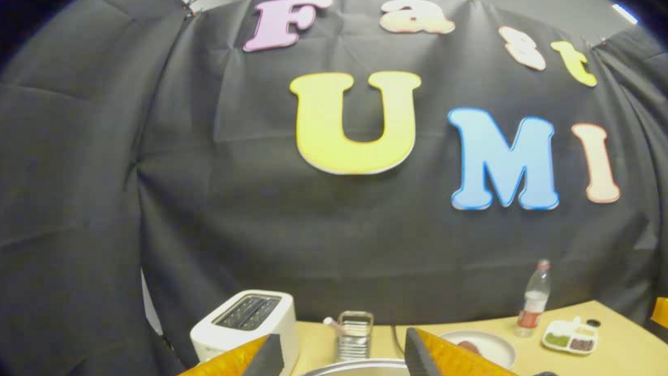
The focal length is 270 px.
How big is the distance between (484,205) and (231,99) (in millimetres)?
794

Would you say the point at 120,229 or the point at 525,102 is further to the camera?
the point at 525,102

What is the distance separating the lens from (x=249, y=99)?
2.300 ft

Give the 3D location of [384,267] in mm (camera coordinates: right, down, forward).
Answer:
(130, 228, 625)

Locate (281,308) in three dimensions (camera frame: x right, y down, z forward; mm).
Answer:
(-97, 246, 421)

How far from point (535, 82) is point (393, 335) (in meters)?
1.017

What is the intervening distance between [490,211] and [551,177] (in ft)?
0.883

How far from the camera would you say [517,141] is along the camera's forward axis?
62.0cm

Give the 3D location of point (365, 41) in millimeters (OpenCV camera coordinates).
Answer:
(97, -538, 709)

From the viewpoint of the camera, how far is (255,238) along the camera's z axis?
65.6cm

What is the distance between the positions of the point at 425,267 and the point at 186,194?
701 mm

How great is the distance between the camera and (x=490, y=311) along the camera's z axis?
57.4 cm

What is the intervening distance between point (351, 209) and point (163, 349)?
2.621 ft

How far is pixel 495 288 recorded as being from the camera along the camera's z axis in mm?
580

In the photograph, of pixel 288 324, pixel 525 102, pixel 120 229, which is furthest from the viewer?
pixel 525 102

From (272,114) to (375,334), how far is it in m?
0.719

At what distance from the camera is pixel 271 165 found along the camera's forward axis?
66.8cm

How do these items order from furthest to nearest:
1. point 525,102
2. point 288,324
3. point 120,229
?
point 525,102
point 120,229
point 288,324

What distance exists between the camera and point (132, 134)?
2.085ft

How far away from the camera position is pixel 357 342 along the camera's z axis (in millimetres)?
458

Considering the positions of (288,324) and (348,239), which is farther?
(348,239)

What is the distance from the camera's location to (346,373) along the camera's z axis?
285 millimetres
